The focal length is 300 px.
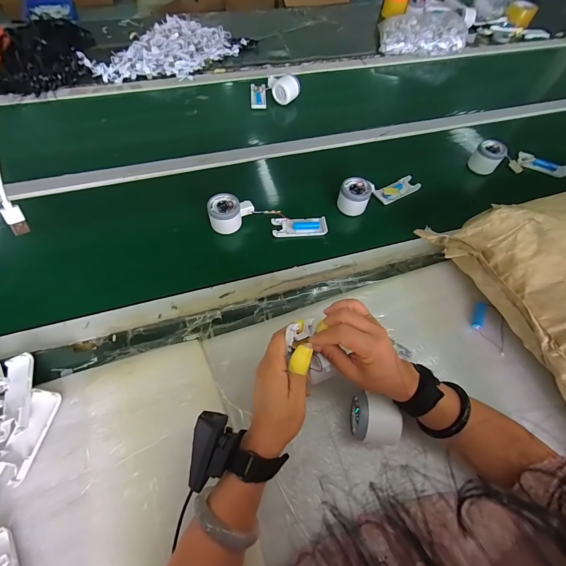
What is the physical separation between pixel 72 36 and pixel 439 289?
1230 millimetres

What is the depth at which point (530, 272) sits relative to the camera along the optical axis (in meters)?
0.39

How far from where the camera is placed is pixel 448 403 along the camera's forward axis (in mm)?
350

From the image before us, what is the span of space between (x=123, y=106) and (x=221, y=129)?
244mm

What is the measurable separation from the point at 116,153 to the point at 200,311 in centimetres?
51.2

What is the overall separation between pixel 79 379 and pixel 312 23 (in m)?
1.26

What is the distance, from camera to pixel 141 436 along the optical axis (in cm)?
38.3

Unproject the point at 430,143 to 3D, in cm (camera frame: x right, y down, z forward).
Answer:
(35.1, -33.2, 71.4)

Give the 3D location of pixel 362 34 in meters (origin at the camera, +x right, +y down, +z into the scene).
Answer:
(0.277, -0.866, 1.047)

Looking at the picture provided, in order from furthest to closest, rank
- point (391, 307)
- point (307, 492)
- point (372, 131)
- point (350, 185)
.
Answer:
point (372, 131), point (350, 185), point (391, 307), point (307, 492)

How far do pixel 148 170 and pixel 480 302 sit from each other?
0.70 m

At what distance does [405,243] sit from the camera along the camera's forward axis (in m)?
0.56

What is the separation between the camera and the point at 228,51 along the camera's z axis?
89.5cm

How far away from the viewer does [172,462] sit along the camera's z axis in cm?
36.9

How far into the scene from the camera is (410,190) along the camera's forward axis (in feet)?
2.10

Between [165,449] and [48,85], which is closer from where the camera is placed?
[165,449]

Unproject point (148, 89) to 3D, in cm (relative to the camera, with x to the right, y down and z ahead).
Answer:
(-35.6, -51.2, 79.5)

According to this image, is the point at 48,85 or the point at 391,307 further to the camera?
the point at 48,85

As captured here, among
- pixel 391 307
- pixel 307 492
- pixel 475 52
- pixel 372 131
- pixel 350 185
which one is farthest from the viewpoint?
pixel 475 52

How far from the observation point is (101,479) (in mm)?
360

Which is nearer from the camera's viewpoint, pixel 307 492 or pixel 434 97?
pixel 307 492

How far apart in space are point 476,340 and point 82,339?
609 millimetres

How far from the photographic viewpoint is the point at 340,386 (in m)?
0.42
